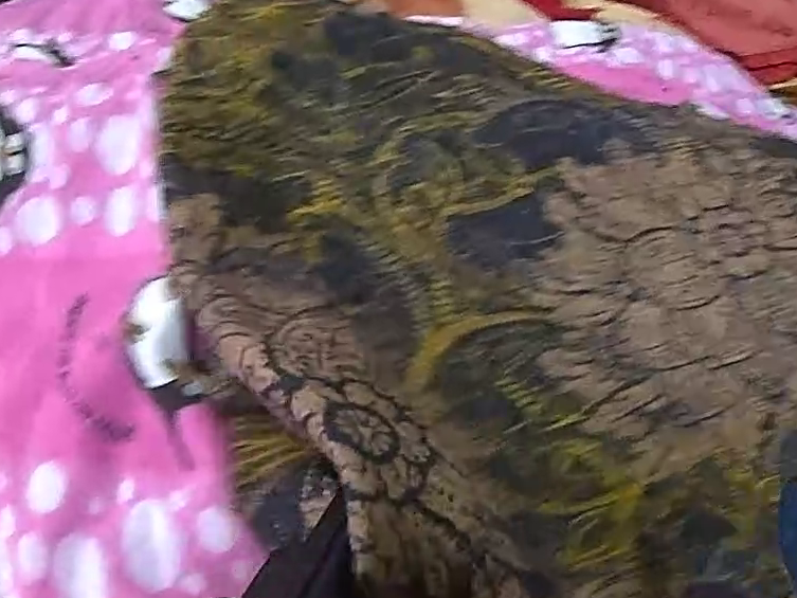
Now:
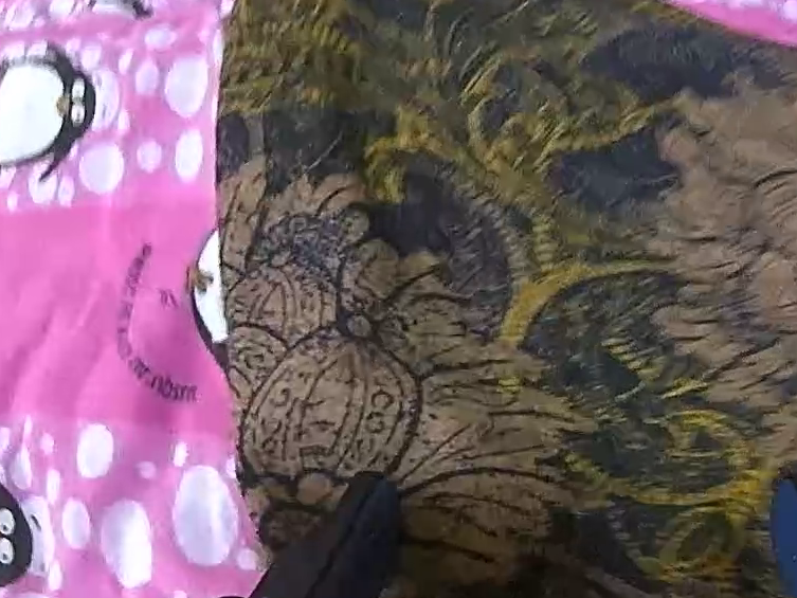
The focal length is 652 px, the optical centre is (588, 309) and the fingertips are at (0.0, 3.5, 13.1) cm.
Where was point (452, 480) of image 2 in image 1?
[373, 505]
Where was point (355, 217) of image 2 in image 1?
[275, 274]
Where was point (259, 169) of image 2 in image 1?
[191, 230]
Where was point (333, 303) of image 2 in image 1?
[259, 351]
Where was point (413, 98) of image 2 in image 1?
[327, 167]
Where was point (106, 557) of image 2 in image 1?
[62, 586]
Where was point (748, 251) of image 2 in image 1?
[620, 300]
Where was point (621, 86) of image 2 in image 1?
[510, 154]
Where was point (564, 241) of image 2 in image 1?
[461, 296]
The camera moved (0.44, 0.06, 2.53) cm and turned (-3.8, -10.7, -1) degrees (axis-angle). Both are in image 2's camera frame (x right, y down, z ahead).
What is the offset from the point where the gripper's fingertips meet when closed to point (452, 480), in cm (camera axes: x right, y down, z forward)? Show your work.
In image 1: (373, 505)
Lens distortion: too large to triangulate
Depth ≈ 13.2 cm
Right of the camera ≈ -2.9 cm
Down from the camera ≈ 3.6 cm
From the fingertips = (right, down, depth) − fingertips = (-2.9, 3.6, 13.2) − (0.0, 3.5, 13.1) = (-2.9, 0.1, 0.1) cm
Would the fingertips close on that exact spot? maybe
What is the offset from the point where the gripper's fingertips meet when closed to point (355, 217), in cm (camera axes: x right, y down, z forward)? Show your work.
In image 1: (275, 274)
Lens distortion: too large to triangulate
Depth ≈ 14.8 cm
Right of the camera ≈ -5.6 cm
Down from the camera ≈ -2.2 cm
From the fingertips = (right, down, depth) − fingertips = (-5.6, -2.2, 14.8) − (0.0, 3.5, 13.1) = (-5.6, -5.7, 1.7) cm
Would the fingertips close on that exact spot? no
